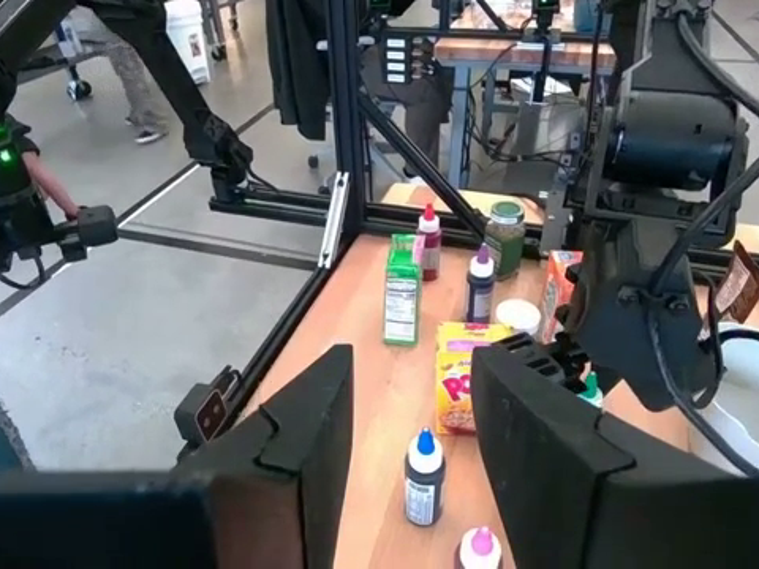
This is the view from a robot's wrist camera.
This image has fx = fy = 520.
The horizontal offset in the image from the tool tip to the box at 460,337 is 7.4 cm to the right.
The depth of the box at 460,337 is 47.7 cm.
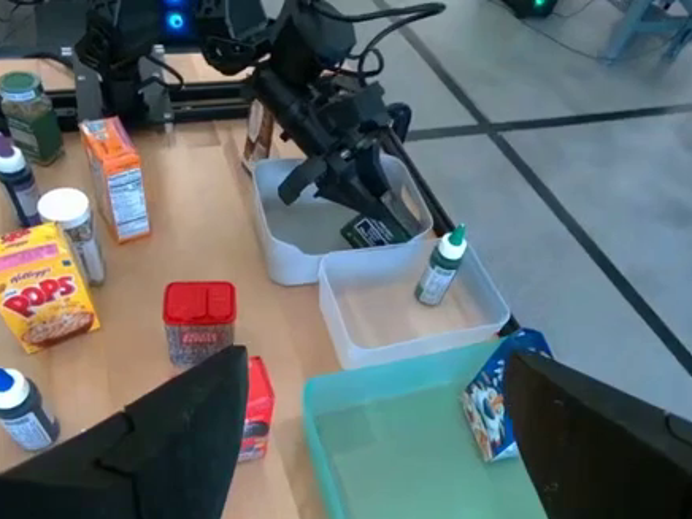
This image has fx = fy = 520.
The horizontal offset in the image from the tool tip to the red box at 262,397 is 6.4 cm to the left.
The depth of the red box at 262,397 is 38.7 cm.
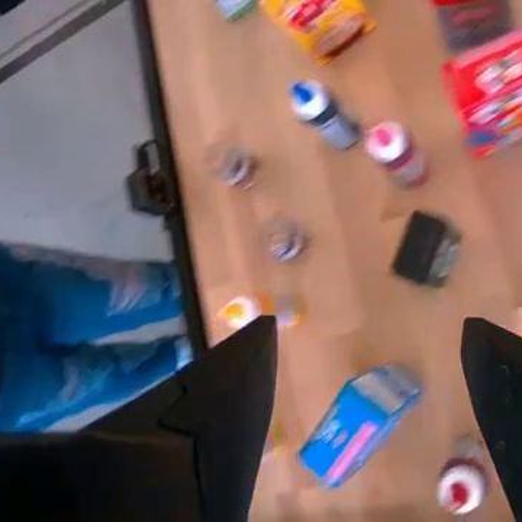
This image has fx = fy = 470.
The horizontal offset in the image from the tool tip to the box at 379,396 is 2.6 cm to the right.
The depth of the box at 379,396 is 35.3 cm.
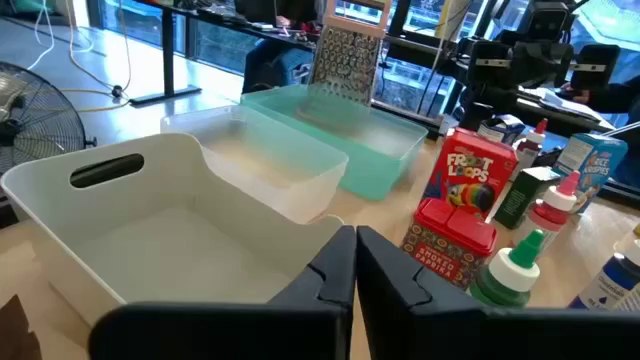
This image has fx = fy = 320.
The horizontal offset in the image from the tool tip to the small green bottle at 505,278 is 11.0 cm to the right.
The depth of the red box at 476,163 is 33.7 cm.
